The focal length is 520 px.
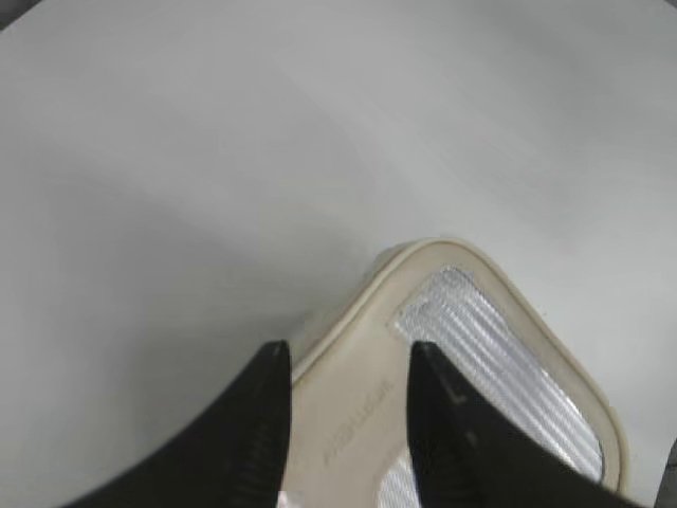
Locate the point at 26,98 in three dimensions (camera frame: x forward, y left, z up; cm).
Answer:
(36.1, 21.4, 9.5)

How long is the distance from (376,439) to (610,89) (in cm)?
44.1

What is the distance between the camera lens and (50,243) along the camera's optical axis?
33.4cm

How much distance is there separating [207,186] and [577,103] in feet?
1.129

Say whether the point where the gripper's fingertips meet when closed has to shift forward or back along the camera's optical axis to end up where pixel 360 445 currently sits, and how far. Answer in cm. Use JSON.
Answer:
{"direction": "forward", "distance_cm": 8.7}

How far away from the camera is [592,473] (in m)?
0.223

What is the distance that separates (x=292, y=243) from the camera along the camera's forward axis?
0.373 meters

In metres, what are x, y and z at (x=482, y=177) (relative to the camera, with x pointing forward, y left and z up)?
(0.432, -0.119, 0.049)

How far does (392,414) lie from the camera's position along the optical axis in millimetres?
212

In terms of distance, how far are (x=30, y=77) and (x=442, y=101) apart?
1.033 ft

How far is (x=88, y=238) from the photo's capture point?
341 millimetres

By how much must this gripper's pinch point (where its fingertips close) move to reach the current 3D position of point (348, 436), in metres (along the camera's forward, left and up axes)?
(0.086, -0.001, -0.043)

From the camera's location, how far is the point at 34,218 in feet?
1.106

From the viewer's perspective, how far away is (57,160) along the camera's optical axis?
13.87 inches

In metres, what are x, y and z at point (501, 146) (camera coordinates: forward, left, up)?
(0.447, -0.140, 0.077)

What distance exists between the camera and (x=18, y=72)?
0.365m

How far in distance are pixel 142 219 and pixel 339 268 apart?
139 mm

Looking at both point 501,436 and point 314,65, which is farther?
point 314,65

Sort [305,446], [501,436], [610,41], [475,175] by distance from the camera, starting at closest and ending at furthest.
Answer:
[501,436]
[305,446]
[475,175]
[610,41]

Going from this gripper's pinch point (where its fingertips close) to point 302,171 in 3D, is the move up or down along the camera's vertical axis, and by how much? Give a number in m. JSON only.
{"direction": "up", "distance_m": 0.084}

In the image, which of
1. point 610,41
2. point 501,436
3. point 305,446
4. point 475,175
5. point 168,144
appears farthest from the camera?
point 610,41

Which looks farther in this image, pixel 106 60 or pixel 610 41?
pixel 610 41

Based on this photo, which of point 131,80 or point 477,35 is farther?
point 477,35

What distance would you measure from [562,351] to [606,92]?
0.361 meters

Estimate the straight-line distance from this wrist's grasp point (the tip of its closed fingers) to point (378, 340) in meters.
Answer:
0.098

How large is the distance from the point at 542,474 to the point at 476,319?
0.163 metres

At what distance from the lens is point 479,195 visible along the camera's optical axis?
0.425 metres
